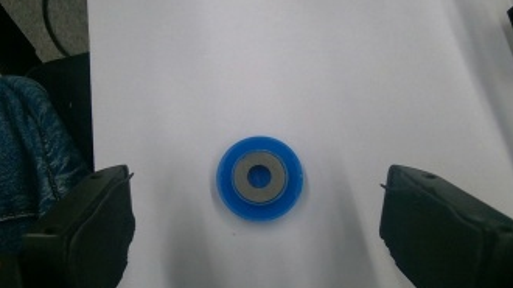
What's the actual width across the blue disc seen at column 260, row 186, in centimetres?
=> Probably around 2.8 centimeters.
